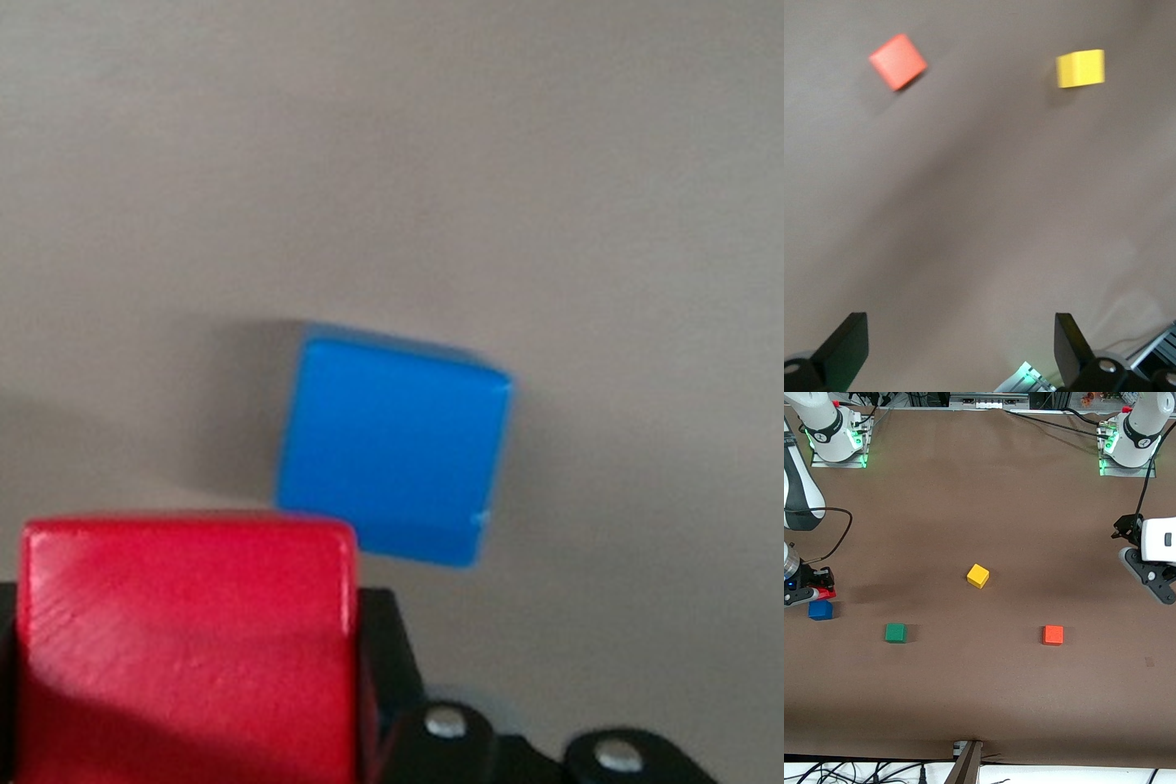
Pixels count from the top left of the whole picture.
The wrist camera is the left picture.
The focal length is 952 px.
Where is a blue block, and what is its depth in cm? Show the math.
Location: (393, 447)
Edge pixels: (285, 426), (497, 467)
Size in the image = √((497 - 285)² + (467 - 426)²) = 216 px
Real size ≈ 5.1 cm
Distance from the camera = focal length · real size / size in the image = 952 · 5.1 / 216 = 22.5 cm
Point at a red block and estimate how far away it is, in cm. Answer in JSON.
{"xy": [184, 687], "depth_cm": 14.2}
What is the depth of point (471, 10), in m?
0.27
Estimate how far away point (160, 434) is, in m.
0.28
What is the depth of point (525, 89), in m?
0.27
